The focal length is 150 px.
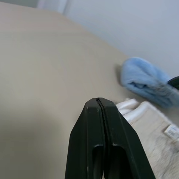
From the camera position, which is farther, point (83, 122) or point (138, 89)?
point (138, 89)

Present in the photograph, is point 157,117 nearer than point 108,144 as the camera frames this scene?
No

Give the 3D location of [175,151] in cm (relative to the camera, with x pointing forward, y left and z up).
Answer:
(20.9, -11.9, -8.6)

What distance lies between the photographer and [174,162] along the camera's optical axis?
19.2 centimetres

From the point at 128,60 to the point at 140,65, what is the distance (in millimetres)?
33

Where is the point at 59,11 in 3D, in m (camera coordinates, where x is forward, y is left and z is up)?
(0.787, 0.160, 0.422)

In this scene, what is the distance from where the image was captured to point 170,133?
23.0cm

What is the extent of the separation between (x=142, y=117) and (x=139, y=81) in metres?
0.122

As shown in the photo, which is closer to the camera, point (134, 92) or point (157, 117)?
point (157, 117)

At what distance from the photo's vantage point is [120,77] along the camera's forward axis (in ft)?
1.221

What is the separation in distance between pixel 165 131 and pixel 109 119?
20.3 centimetres

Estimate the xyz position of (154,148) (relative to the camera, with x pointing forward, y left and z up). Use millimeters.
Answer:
(199, -86, -80)

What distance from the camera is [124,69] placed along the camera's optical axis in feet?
1.212

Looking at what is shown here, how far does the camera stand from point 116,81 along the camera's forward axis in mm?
369

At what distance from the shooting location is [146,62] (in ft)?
1.259

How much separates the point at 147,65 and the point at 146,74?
0.029m

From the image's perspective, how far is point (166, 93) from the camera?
349 mm

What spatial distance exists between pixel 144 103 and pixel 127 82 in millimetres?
99

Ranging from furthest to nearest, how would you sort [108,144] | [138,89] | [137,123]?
[138,89]
[137,123]
[108,144]

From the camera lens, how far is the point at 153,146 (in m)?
0.202

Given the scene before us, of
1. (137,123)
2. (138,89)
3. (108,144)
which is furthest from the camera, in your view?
(138,89)

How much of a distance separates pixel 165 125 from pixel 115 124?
8.36 inches

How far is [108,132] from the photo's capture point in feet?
0.207
